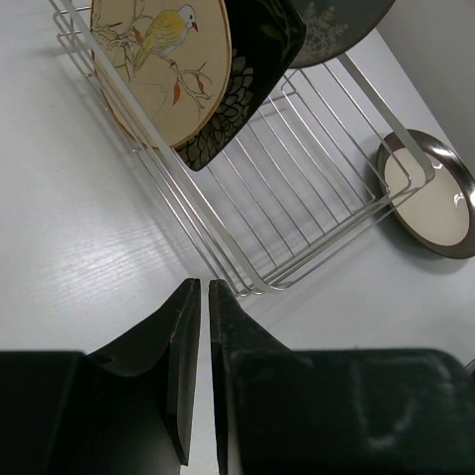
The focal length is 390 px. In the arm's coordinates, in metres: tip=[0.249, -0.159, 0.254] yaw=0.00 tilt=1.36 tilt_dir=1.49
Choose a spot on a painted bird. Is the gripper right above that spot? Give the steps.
Painted bird: at (170, 27)
Where the gripper would land: (117, 369)
Error right in the image ≈ -0.003 m
Error up in the image ≈ 0.288 m
Image right, in the arm's axes = (cos(yaw), sin(yaw)) = (cos(0.00), sin(0.00)) = (1.000, 0.000)
Image up, in the arm's axes = (-sin(yaw), cos(yaw)) = (0.000, 1.000)
Move = error right × image right + error up × image up = -0.003 × (1.000, 0.000) + 0.288 × (0.000, 1.000) = (-0.003, 0.288) m
Goal = tip + move = (0.249, -0.159) + (-0.003, 0.288) = (0.246, 0.129) m
Length of the move = √((-0.003)² + 0.288²) = 0.288 m
Lined up (within 0.02 m)? 0.288 ≥ 0.02, so no
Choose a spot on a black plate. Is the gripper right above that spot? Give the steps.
Black plate: at (267, 29)
Where the gripper would land: (117, 369)
Error right in the image ≈ 0.071 m
Error up in the image ≈ 0.258 m
Image right, in the arm's axes = (cos(yaw), sin(yaw)) = (cos(0.00), sin(0.00)) = (1.000, 0.000)
Image up, in the arm's axes = (-sin(yaw), cos(yaw)) = (0.000, 1.000)
Move = error right × image right + error up × image up = 0.071 × (1.000, 0.000) + 0.258 × (0.000, 1.000) = (0.071, 0.258) m
Goal = tip + move = (0.249, -0.159) + (0.071, 0.258) = (0.320, 0.099) m
Length of the move = √(0.071² + 0.258²) = 0.268 m
Lined up (within 0.02 m)? 0.268 ≥ 0.02, so no
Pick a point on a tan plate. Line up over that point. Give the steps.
Tan plate: at (168, 47)
Where the gripper would land: (117, 369)
Error right in the image ≈ -0.001 m
Error up in the image ≈ 0.280 m
Image right, in the arm's axes = (cos(yaw), sin(yaw)) = (cos(0.00), sin(0.00)) = (1.000, 0.000)
Image up, in the arm's axes = (-sin(yaw), cos(yaw)) = (0.000, 1.000)
Move = error right × image right + error up × image up = -0.001 × (1.000, 0.000) + 0.280 × (0.000, 1.000) = (-0.001, 0.280) m
Goal = tip + move = (0.249, -0.159) + (-0.001, 0.280) = (0.248, 0.121) m
Length of the move = √((-0.001)² + 0.280²) = 0.280 m
Lined up to begin with (within 0.02 m)? 0.280 ≥ 0.02, so no
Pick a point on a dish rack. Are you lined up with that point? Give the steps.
Dish rack: at (291, 192)
Where the gripper would land: (117, 369)
Error right in the image ≈ 0.200 m
Error up in the image ≈ 0.236 m
Image right, in the arm's axes = (cos(yaw), sin(yaw)) = (cos(0.00), sin(0.00)) = (1.000, 0.000)
Image up, in the arm's axes = (-sin(yaw), cos(yaw)) = (0.000, 1.000)
Move = error right × image right + error up × image up = 0.200 × (1.000, 0.000) + 0.236 × (0.000, 1.000) = (0.200, 0.236) m
Goal = tip + move = (0.249, -0.159) + (0.200, 0.236) = (0.449, 0.077) m
Length of the move = √(0.200² + 0.236²) = 0.309 m
Lined up (within 0.02 m)? 0.309 ≥ 0.02, so no
